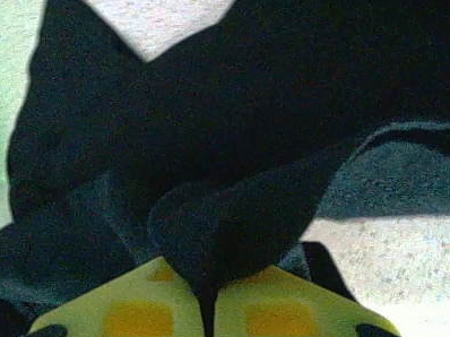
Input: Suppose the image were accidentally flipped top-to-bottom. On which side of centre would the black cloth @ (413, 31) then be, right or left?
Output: right
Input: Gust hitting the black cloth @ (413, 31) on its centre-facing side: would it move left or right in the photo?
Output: right
